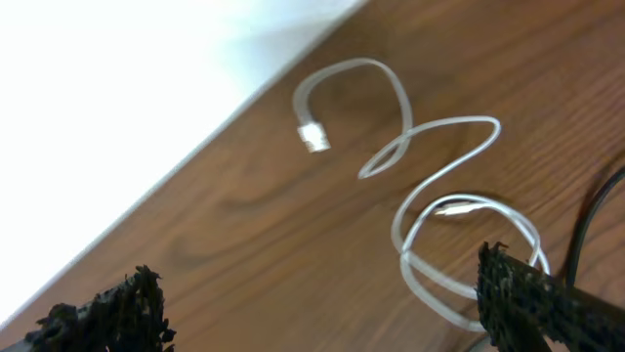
Measured from the camera, the farther of the point at column 268, row 273 and the point at column 102, row 283 is the point at column 102, row 283.
